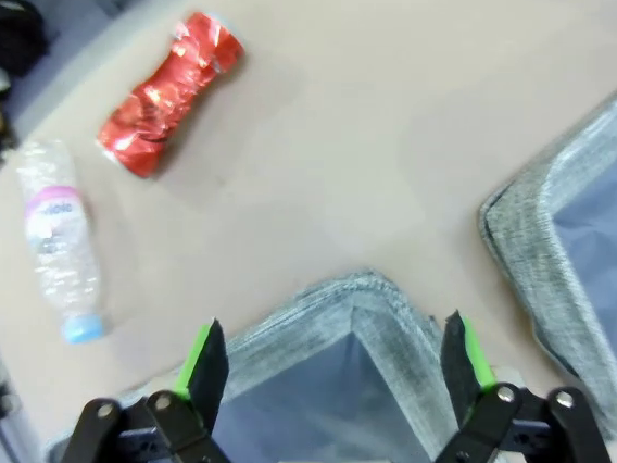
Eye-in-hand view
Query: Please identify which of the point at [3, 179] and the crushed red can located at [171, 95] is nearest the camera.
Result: the crushed red can located at [171, 95]
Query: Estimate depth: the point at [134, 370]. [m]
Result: 0.284 m
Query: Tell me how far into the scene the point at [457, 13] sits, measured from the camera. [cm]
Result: 25.8 cm
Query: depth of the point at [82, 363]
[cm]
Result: 29.4 cm
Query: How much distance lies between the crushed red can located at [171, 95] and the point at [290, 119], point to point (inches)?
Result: 3.4 in
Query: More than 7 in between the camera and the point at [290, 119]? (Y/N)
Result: Y
